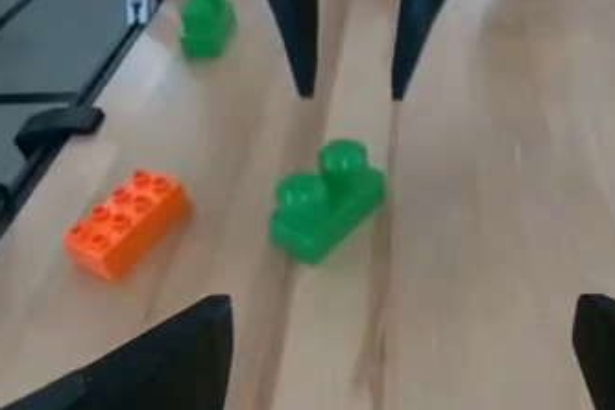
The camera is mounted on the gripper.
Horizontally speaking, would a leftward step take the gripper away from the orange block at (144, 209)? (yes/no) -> No
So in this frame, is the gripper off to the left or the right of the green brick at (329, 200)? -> right
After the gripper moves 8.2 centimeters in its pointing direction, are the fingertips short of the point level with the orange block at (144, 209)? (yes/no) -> Yes
